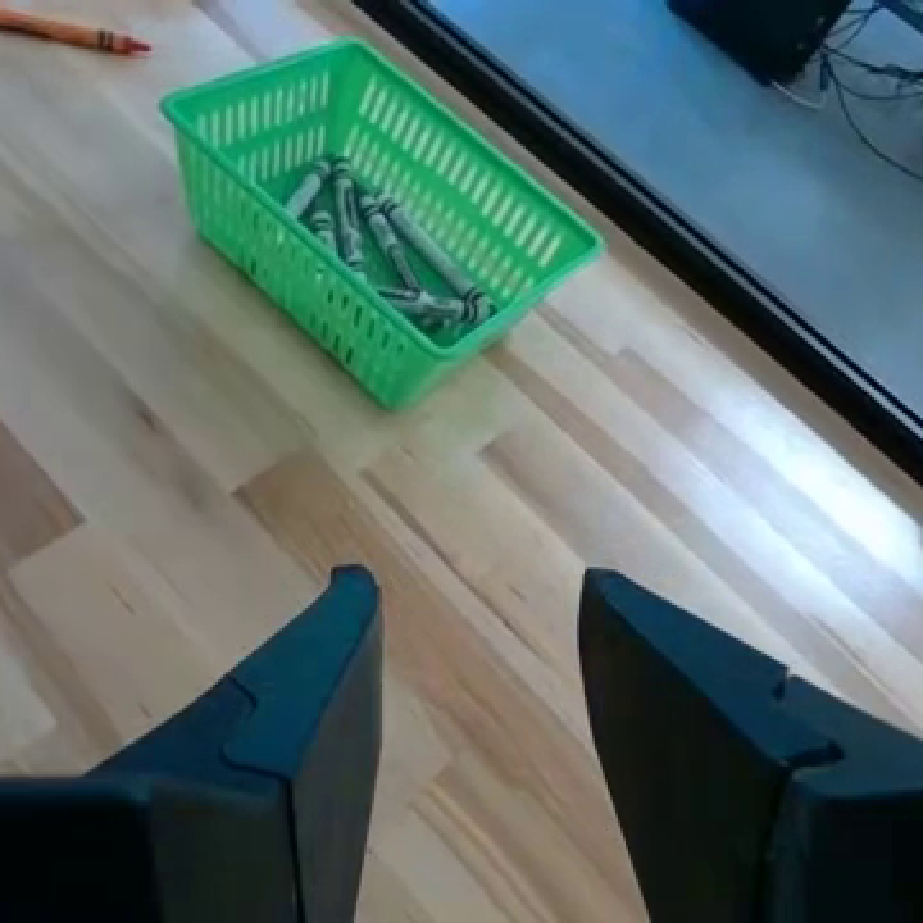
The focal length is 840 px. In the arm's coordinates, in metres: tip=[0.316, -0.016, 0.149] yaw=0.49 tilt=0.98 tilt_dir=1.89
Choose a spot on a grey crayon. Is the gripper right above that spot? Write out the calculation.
Grey crayon: pixel (311, 183)
Going straight down, the gripper lands at: (308, 833)
Gap right in the picture ≈ -0.022 m
Gap up in the picture ≈ 0.273 m
Picture right, in the arm's axes = (cos(yaw), sin(yaw)) = (cos(0.49), sin(0.49)) = (0.882, 0.471)
Picture up, in the arm's axes = (-sin(yaw), cos(yaw)) = (-0.471, 0.882)
Move = gap right × picture right + gap up × picture up = -0.022 × (0.882, 0.471) + 0.273 × (-0.471, 0.882) = (-0.148, 0.230) m
Goal = tip + move = (0.316, -0.016) + (-0.148, 0.230) = (0.168, 0.214) m
Distance to move = √((-0.148)² + 0.230²) = 0.274 m
Lined up (within 0.02 m)? 0.274 ≥ 0.02, so no
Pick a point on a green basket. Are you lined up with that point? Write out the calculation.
Green basket: pixel (316, 103)
Going straight down, the gripper lands at: (308, 833)
Gap right in the picture ≈ -0.026 m
Gap up in the picture ≈ 0.296 m
Picture right, in the arm's axes = (cos(yaw), sin(yaw)) = (cos(0.49), sin(0.49)) = (0.882, 0.471)
Picture up, in the arm's axes = (-sin(yaw), cos(yaw)) = (-0.471, 0.882)
Move = gap right × picture right + gap up × picture up = -0.026 × (0.882, 0.471) + 0.296 × (-0.471, 0.882) = (-0.162, 0.249) m
Goal = tip + move = (0.316, -0.016) + (-0.162, 0.249) = (0.154, 0.233) m
Distance to move = √((-0.162)² + 0.249²) = 0.297 m
Lined up (within 0.02 m)? 0.297 ≥ 0.02, so no
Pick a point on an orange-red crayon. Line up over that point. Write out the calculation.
Orange-red crayon: pixel (67, 37)
Going straight down, the gripper lands at: (308, 833)
Gap right in the picture ≈ -0.146 m
Gap up in the picture ≈ 0.347 m
Picture right, in the arm's axes = (cos(yaw), sin(yaw)) = (cos(0.49), sin(0.49)) = (0.882, 0.471)
Picture up, in the arm's axes = (-sin(yaw), cos(yaw)) = (-0.471, 0.882)
Move = gap right × picture right + gap up × picture up = -0.146 × (0.882, 0.471) + 0.347 × (-0.471, 0.882) = (-0.292, 0.237) m
Goal = tip + move = (0.316, -0.016) + (-0.292, 0.237) = (0.024, 0.221) m
Distance to move = √((-0.292)² + 0.237²) = 0.376 m
Lined up already (within 0.02 m)? 0.376 ≥ 0.02, so no
